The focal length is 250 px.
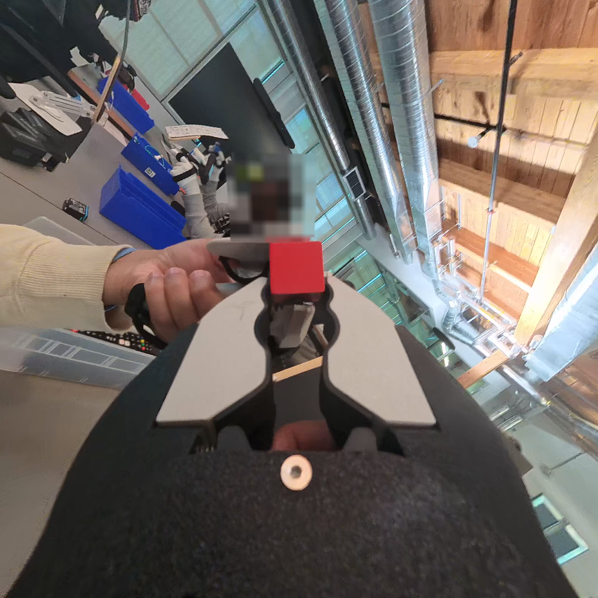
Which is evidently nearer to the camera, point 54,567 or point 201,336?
point 54,567

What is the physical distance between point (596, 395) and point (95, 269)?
593.9 centimetres

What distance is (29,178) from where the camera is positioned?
22.85 inches

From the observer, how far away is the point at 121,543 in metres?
0.041

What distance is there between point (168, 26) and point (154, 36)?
0.244m

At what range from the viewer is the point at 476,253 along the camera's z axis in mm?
3978

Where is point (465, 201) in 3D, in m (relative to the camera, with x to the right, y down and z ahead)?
(2.525, -1.481, 3.806)

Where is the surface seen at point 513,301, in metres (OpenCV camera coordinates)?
(3.716, 0.046, 4.341)

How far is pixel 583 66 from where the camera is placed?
170.7cm

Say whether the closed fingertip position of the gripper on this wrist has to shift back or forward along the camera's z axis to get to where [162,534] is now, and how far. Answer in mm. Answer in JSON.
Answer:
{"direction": "back", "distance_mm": 102}

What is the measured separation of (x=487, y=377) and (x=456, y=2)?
218.63 inches

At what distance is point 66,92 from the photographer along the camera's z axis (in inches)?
44.89

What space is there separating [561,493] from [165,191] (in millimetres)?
7276

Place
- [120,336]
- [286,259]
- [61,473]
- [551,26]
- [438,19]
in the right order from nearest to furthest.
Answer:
[286,259]
[61,473]
[120,336]
[551,26]
[438,19]

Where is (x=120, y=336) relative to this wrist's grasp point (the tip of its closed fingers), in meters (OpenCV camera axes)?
(-0.324, 0.079, 0.313)

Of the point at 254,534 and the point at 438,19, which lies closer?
the point at 254,534

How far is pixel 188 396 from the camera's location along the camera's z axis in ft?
0.221

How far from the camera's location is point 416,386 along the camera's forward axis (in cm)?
7.1

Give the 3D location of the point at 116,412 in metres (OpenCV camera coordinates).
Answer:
(-0.046, 0.029, 0.063)

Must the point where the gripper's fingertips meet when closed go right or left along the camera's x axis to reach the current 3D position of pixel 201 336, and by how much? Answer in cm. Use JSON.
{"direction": "left", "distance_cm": 3.3}

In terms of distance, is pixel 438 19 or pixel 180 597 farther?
pixel 438 19

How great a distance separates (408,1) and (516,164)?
1916 mm

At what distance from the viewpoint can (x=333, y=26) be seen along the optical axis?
2.571 meters

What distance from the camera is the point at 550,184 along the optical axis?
8.496 feet

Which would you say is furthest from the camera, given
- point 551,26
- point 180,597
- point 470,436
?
point 551,26

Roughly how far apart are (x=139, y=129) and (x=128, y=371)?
5.948 ft

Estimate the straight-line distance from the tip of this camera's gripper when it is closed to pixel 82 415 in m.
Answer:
0.402
